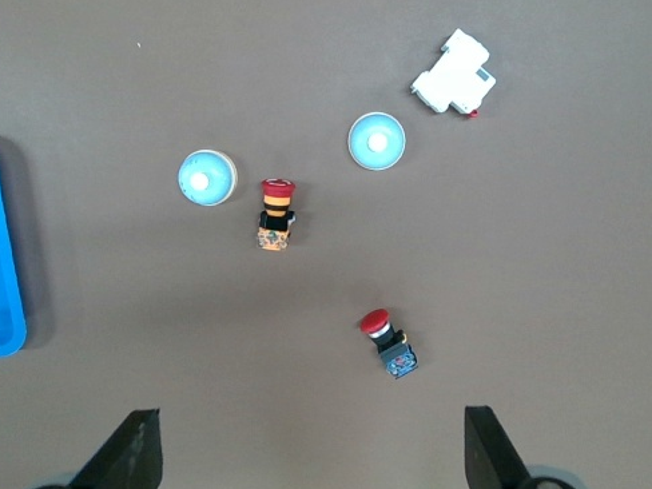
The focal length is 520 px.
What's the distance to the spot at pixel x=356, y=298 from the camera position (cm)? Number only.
62.3

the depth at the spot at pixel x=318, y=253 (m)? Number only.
0.614

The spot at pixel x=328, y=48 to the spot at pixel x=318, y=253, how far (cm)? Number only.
23.1

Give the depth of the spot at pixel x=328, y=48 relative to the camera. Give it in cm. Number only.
55.9

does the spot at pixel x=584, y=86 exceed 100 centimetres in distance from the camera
No.

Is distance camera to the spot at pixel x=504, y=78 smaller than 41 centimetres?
No.

